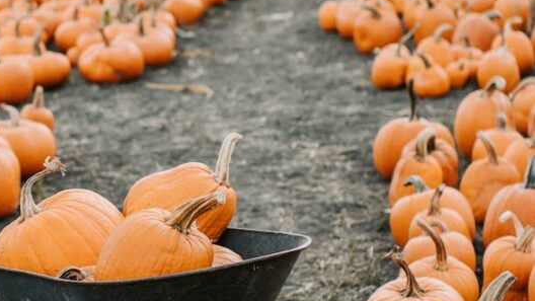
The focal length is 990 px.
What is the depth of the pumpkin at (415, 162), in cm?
446.5
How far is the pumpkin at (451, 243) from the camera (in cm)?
368.2
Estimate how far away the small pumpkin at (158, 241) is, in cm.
235.5
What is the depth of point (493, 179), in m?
4.301
